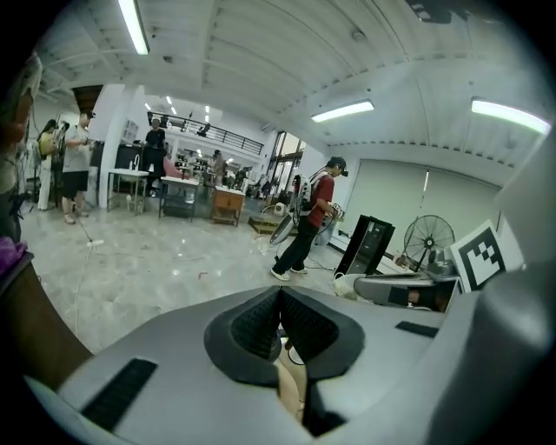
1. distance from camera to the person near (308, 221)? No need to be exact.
1.4 m
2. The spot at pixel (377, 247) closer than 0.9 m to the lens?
no
